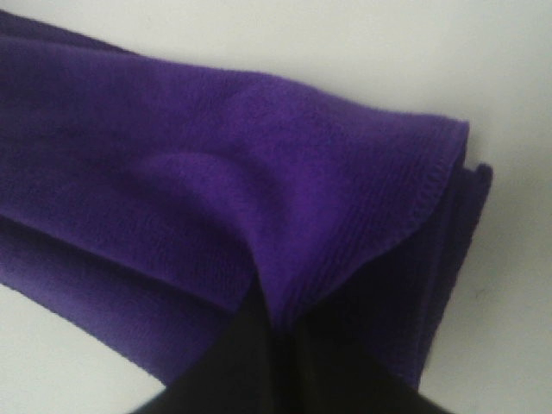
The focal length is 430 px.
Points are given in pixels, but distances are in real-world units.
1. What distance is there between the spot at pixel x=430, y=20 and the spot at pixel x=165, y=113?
4.4 in
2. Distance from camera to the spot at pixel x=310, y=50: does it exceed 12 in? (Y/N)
N
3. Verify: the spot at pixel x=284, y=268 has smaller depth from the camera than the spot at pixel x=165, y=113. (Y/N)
Y
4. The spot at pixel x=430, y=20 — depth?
6.8 in
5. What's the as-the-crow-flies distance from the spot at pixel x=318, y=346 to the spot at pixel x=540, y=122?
5.1 in
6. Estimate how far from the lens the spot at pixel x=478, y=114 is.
6.4 in
